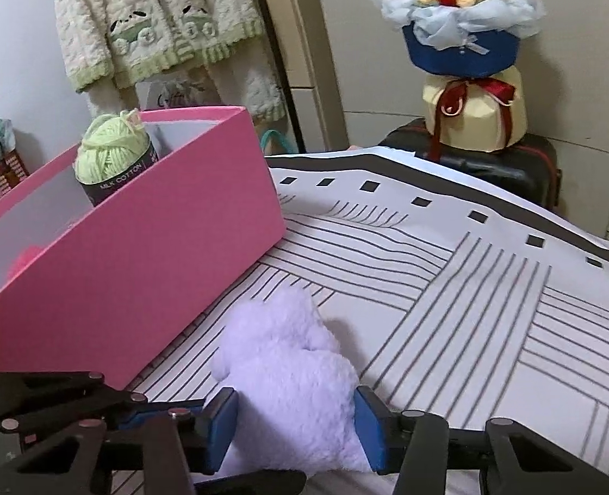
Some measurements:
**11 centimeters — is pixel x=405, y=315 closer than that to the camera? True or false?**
False.

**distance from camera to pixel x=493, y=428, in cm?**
It's roughly 8.3 centimeters from the lens.

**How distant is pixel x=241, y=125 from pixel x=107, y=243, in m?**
About 0.117 meters, straight-line.

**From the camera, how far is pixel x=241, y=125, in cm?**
26.3 centimeters or so.

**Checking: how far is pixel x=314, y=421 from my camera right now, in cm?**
Roughly 14.2 centimeters.

